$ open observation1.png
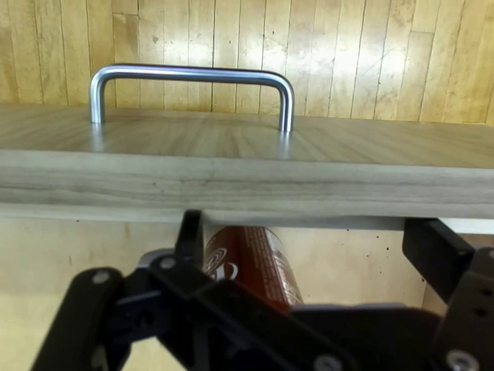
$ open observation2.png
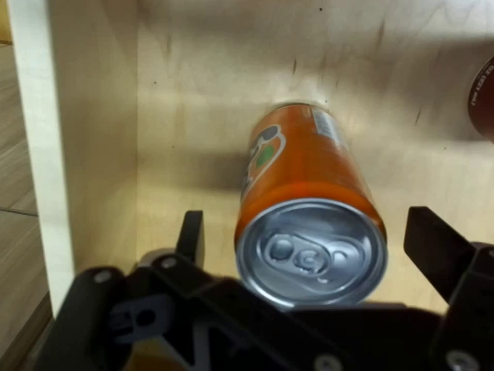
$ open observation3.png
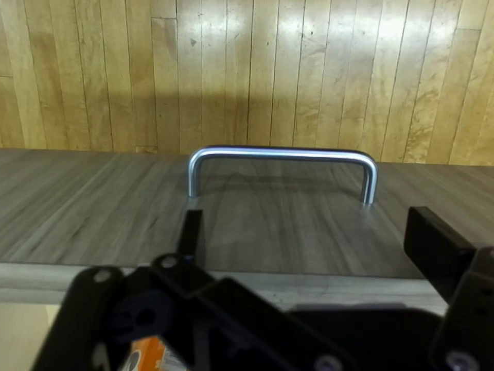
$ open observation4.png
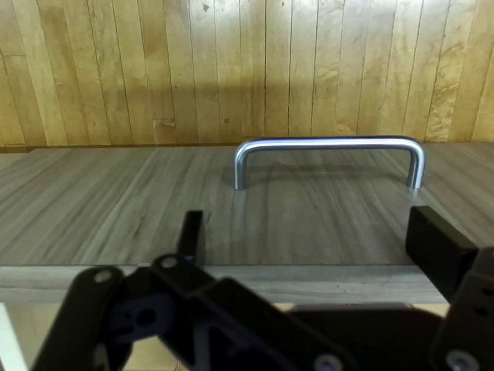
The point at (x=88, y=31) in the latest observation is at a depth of 90 cm.
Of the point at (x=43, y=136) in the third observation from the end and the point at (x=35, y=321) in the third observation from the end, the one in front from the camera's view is the point at (x=43, y=136) in the third observation from the end.
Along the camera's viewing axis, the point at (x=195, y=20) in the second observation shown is 20 cm out.
